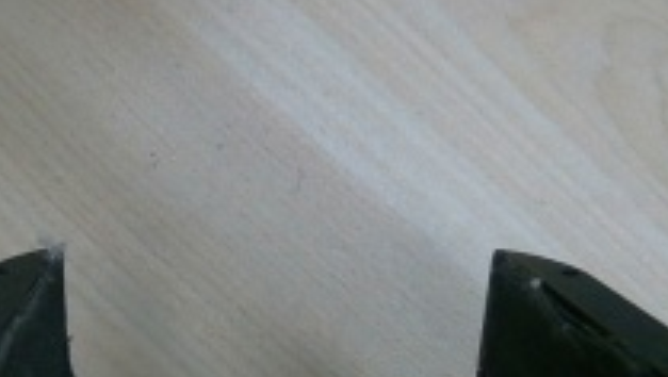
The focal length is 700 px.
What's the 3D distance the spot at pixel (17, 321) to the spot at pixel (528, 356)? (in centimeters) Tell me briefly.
Just about 6.0 cm.

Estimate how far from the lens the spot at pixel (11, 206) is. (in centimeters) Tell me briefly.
Maybe 12.4 cm.

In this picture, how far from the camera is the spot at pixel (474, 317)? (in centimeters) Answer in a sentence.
That's 14.1 cm.

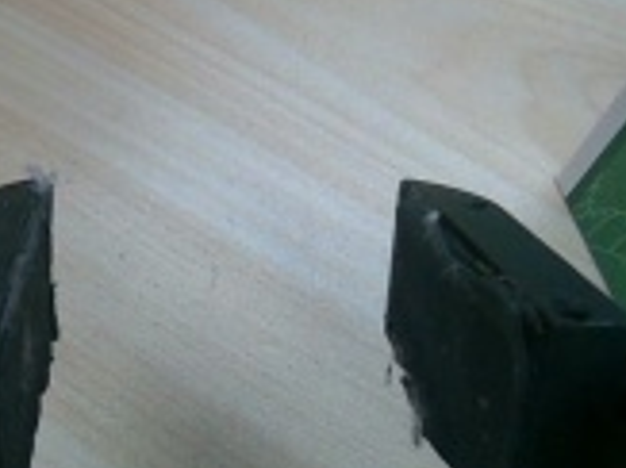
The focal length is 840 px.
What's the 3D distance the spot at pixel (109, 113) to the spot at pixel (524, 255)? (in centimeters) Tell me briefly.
Just about 10.5 cm.

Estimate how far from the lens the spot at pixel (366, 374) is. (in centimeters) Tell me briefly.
Maybe 14.8 cm.

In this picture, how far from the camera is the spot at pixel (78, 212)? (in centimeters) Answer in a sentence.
That's 15.4 cm.

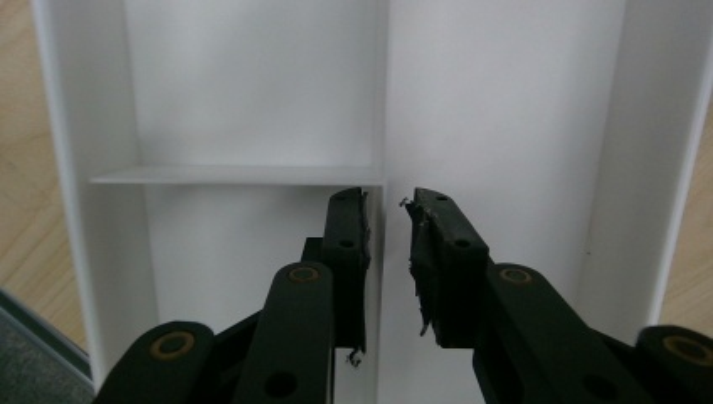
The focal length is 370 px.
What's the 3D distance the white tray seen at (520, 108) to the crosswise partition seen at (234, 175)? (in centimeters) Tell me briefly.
Just about 9.3 cm.

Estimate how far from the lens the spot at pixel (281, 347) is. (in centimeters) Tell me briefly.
Maybe 5.4 cm.

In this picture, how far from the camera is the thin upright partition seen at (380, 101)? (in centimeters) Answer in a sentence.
That's 11.5 cm.

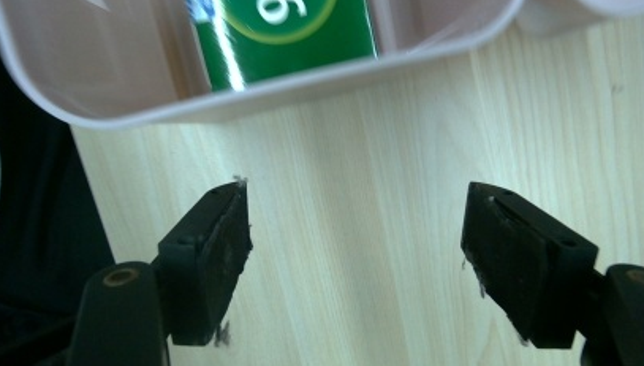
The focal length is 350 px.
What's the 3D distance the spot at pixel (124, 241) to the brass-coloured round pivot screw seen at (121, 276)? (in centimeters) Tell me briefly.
Just about 20.6 cm.

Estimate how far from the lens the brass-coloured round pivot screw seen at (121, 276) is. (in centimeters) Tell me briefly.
Maybe 6.5 cm.

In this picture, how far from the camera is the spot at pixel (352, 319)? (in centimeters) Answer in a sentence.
That's 26.0 cm.

